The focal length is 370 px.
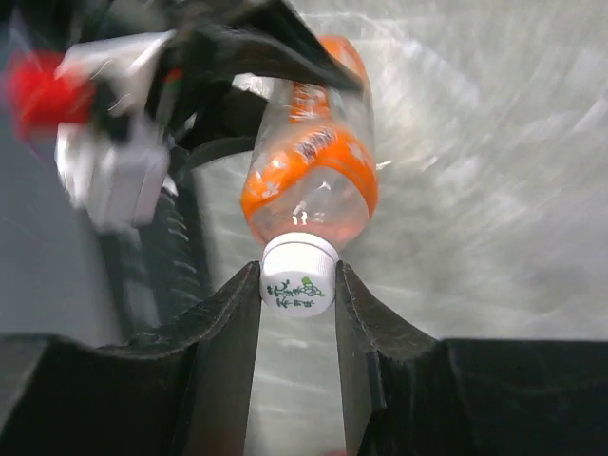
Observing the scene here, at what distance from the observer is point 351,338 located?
87 mm

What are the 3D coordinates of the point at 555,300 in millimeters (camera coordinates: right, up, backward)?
(237, -73, -358)

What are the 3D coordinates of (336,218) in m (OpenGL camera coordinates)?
(0.011, 0.003, -0.163)

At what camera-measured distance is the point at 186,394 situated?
6.3 centimetres

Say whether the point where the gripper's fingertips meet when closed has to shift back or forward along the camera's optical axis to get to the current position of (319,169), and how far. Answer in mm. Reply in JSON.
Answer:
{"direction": "forward", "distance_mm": 18}

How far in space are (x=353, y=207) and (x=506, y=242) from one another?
0.264 metres

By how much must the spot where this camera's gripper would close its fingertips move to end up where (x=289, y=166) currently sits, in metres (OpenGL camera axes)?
(-0.004, 0.045, -0.018)

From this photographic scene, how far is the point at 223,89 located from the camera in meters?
0.244

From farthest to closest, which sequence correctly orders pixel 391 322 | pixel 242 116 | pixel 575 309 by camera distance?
pixel 575 309, pixel 242 116, pixel 391 322

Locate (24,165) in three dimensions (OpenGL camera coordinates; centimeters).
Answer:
(-38.6, 8.1, -49.7)

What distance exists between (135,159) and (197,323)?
0.274 ft

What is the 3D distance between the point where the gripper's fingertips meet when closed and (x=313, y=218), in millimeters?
24

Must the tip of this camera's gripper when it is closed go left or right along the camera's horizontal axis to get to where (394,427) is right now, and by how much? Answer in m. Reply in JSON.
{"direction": "right", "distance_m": 0.018}

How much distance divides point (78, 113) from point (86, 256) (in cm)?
41.6

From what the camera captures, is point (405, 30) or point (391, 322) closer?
point (391, 322)

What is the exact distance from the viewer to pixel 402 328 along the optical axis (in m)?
0.082

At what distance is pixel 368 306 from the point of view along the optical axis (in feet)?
0.318

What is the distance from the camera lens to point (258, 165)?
0.178 m

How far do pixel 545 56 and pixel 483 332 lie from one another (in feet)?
0.903

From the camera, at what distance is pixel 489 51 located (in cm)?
36.5

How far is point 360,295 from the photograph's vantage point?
0.343 feet

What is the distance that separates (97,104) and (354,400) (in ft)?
0.422

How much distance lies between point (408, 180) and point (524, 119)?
12.5cm

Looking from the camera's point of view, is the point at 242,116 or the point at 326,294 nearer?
the point at 326,294

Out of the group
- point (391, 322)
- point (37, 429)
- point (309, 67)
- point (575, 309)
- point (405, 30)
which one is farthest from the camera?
point (405, 30)

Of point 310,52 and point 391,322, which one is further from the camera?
point 310,52

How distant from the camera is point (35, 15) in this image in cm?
18.0
